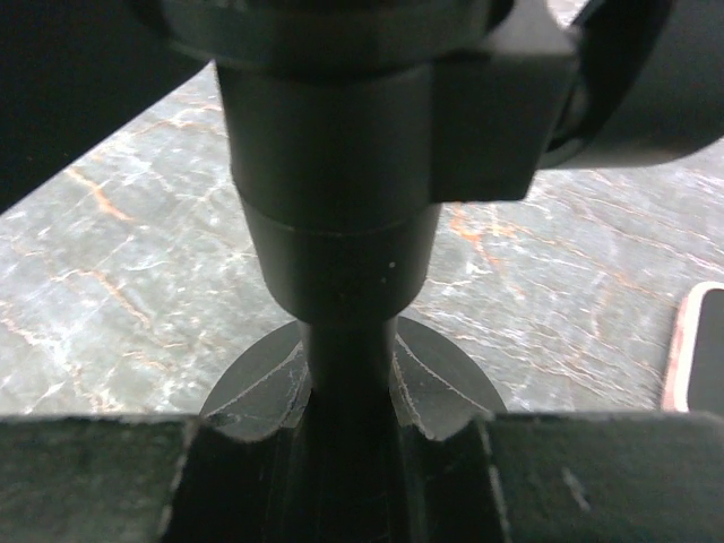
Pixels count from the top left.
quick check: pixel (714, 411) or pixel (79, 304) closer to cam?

pixel (714, 411)

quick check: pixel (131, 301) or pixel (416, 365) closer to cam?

pixel (416, 365)

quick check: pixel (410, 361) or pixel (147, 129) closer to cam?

pixel (410, 361)

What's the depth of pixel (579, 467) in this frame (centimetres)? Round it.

3

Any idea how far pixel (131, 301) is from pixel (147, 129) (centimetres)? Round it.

12

